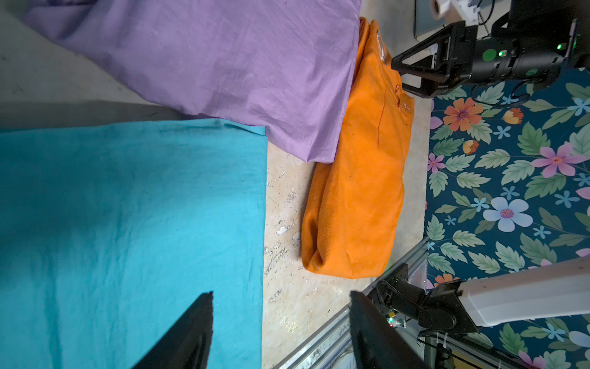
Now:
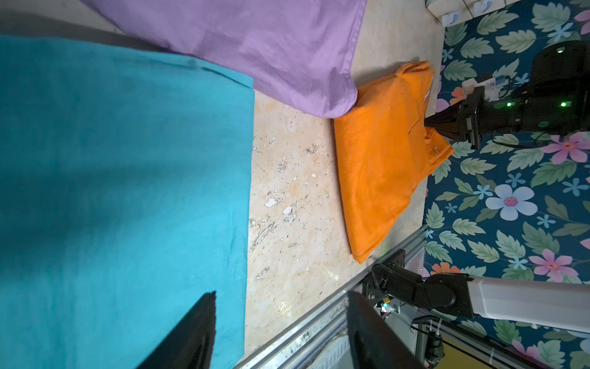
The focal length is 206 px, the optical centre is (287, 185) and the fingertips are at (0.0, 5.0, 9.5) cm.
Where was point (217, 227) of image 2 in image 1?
[238, 258]
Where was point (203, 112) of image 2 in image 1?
[227, 162]
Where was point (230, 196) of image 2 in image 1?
[249, 230]
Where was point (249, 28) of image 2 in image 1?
[252, 87]
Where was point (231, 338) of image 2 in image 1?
[251, 359]
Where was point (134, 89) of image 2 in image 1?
[175, 152]
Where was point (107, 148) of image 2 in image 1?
[155, 203]
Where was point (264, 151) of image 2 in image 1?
[275, 185]
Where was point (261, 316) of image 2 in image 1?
[274, 336]
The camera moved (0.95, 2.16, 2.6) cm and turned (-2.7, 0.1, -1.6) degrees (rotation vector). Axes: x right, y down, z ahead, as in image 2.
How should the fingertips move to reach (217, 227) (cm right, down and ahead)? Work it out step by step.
Match in image 1: (238, 258)
Lens distortion: small
Corrected for the turn = (238, 258) rotated by (2.7, -0.1, 1.6) degrees = (237, 246)
Disparity in x = 237 - 217 = 20 px
Pixels from centre = 237 - 287 = -50 px
Depth = (focal length * move right - pixels from centre * move ahead) / disparity = (206 * 0.95 - (-50) * 2.6) / 20 = (195.7 - (-130)) / 20 = 325.7 / 20 = 16.3 cm
Right of the camera ~ -5.5 cm
Down from the camera ~ 3.1 cm
From the fingertips = (right, down, depth) - fingertips = (-5.5, 3.1, 16.3) - (0.0, 5.0, 9.5) = (-5.5, -1.9, 6.8) cm
Would closing now pinch that exact spot? no
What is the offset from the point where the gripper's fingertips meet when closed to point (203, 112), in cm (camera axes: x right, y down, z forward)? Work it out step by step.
Match in image 1: (227, 162)
Lens distortion: small
Corrected for the turn = (227, 162) rotated by (2.7, -0.1, 1.6) degrees = (227, 150)
Disparity in y = 150 - 112 = 38 px
Pixels from centre = 150 - 185 = -35 px
Depth = (focal length * move down - pixels from centre * move ahead) / disparity = (206 * 2.16 - (-35) * 2.6) / 38 = (444.96 - (-91)) / 38 = 535.96 / 38 = 14.1 cm
Right of the camera ~ -5.8 cm
Down from the camera ~ -4.7 cm
From the fingertips = (right, down, depth) - fingertips = (-5.8, -4.7, 14.1) - (0.0, 5.0, 9.5) = (-5.8, -9.7, 4.6) cm
Would closing now pinch that exact spot? no
